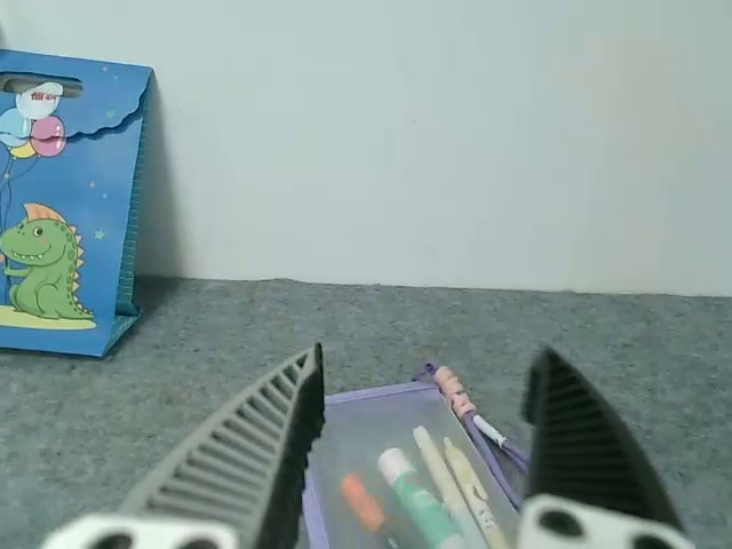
Check whether the distance from the camera to the dinosaur seen at x=46, y=263 is below 20 cm. No.
depth of the surface at x=58, y=460 35.6 cm.
Could you estimate how far the surface at x=18, y=71 is from the camera? 45.3 cm.
Camera-to-pouch seen at x=389, y=440 range? 38.2 cm.
The surface at x=593, y=311 and the surface at x=65, y=341: which one is nearer to the camera? The surface at x=65, y=341.
